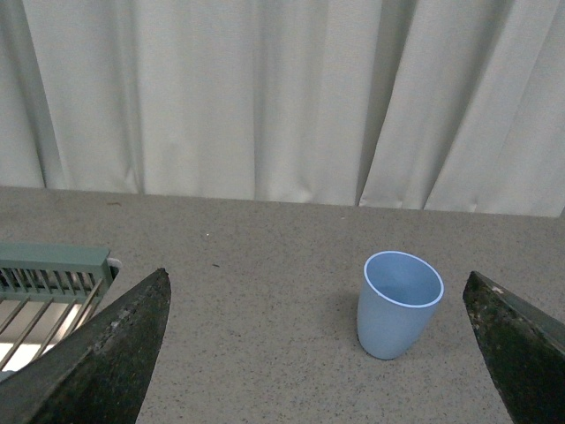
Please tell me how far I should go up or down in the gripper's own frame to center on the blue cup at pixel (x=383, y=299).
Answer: Down 16.7 cm.
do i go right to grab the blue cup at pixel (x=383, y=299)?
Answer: Yes.
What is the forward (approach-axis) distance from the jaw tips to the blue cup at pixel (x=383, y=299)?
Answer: 16.9 cm.
